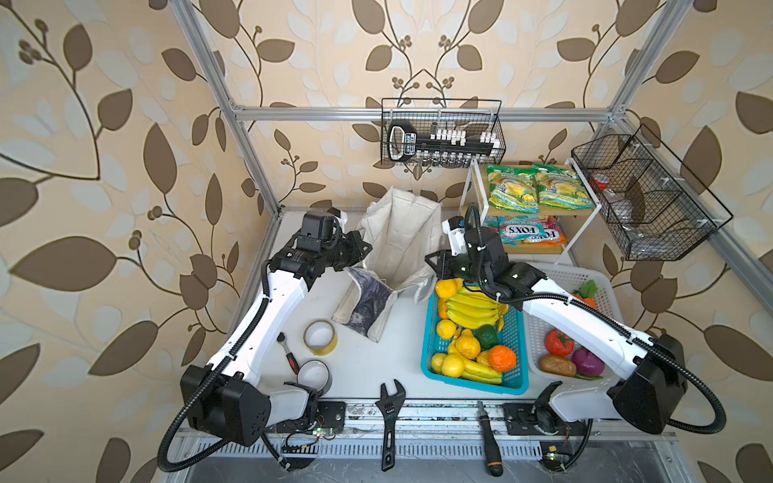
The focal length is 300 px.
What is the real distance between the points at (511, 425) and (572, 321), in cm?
42.1
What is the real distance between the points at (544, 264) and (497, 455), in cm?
53.7
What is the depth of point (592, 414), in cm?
55.4
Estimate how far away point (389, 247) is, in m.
1.022
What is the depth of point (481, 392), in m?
0.714
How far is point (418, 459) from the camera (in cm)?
70.4
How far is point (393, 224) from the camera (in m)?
0.924
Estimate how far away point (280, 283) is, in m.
0.503
